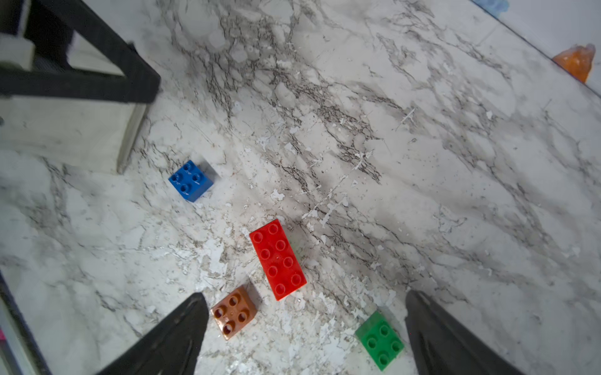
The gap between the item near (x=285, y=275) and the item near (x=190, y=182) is 79mm.
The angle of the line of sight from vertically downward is 15°.
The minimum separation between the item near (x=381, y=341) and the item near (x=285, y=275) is 71mm.
